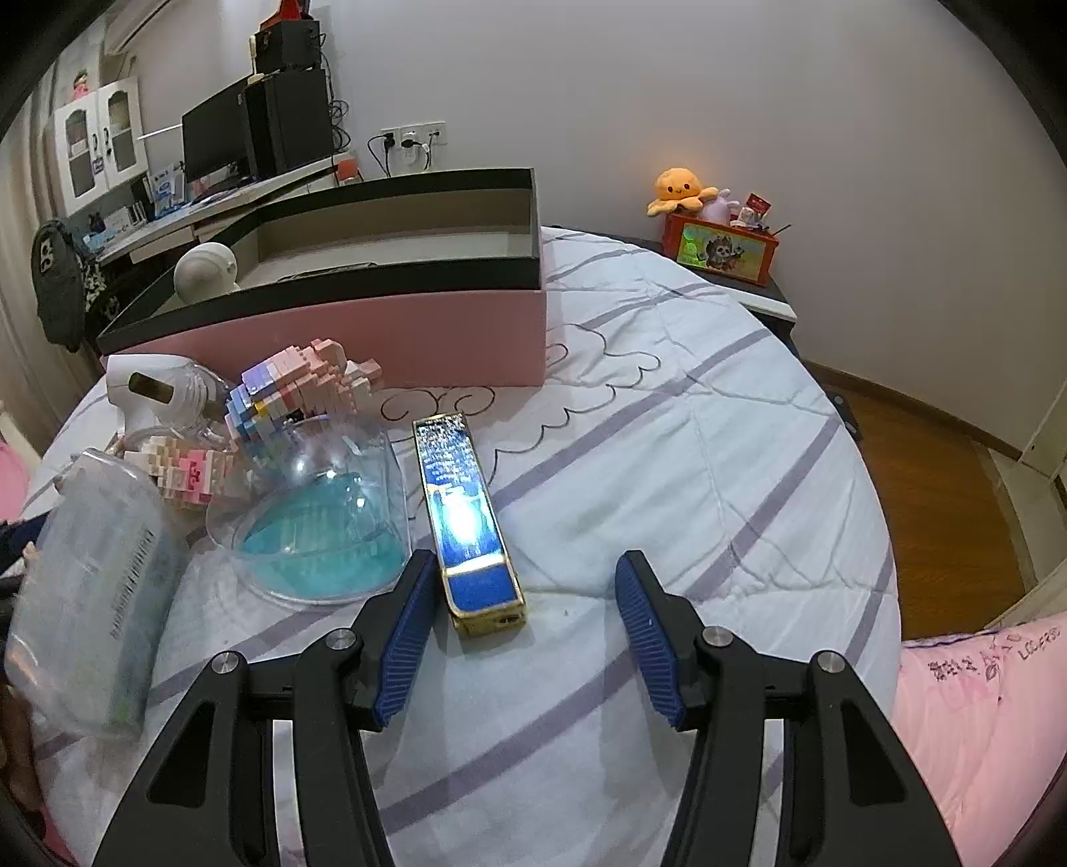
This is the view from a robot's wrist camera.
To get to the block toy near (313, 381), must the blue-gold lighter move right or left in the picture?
Left
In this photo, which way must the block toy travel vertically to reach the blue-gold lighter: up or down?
Down
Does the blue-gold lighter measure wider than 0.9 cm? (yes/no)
Yes
